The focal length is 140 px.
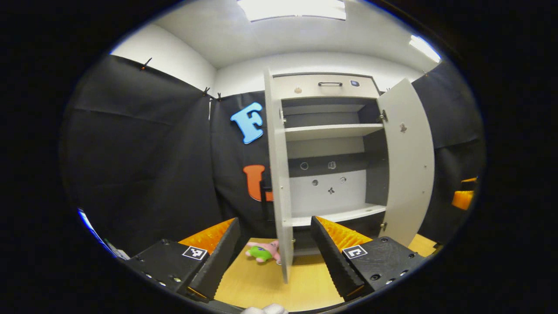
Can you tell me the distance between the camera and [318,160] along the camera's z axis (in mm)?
739

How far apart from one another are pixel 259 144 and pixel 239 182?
0.35 m

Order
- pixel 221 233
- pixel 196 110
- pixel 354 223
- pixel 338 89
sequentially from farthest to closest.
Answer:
pixel 196 110, pixel 354 223, pixel 338 89, pixel 221 233

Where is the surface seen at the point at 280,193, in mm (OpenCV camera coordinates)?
(6, 83, 286)

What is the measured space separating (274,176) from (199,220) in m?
0.92

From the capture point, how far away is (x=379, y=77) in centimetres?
109.1

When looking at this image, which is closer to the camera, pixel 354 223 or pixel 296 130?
pixel 296 130

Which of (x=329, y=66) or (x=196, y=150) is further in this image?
(x=329, y=66)

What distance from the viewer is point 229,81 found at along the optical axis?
1.41 metres

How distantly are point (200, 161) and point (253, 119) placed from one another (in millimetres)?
543

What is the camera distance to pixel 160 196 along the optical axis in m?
0.60

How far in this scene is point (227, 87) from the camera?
1.40m

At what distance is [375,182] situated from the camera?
0.59 meters

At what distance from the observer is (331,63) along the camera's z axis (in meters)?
1.21

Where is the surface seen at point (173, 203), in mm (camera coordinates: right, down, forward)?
(-668, 324, 676)

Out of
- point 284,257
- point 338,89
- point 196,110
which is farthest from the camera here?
point 196,110

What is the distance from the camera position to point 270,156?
28.9 centimetres

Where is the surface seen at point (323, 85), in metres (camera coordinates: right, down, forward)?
(0.197, -0.356, 0.492)

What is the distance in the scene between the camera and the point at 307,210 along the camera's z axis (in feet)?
2.41

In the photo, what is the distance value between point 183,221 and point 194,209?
5.55 inches

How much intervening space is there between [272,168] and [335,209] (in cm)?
60.7

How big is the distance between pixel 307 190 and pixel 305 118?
460 mm

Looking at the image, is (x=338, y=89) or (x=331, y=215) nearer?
(x=338, y=89)
